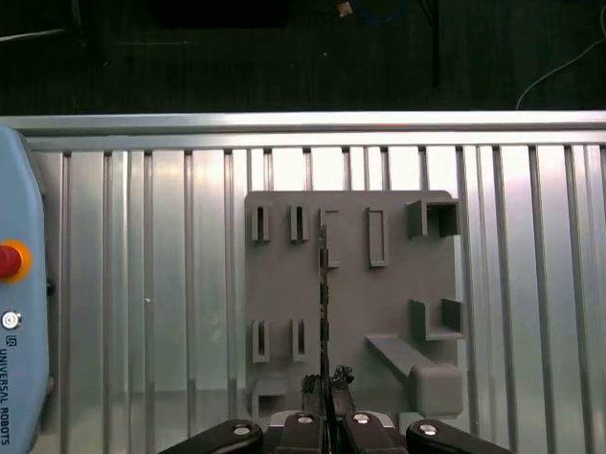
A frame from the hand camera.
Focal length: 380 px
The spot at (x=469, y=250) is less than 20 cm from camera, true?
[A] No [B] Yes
[A]
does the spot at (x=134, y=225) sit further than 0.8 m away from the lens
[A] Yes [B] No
[B]
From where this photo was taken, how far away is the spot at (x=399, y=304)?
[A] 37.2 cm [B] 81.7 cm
[A]
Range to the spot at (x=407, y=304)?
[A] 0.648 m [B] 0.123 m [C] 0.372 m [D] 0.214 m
[C]
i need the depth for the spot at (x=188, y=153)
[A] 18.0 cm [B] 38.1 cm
[B]
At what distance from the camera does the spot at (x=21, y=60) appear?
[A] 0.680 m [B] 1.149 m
[B]
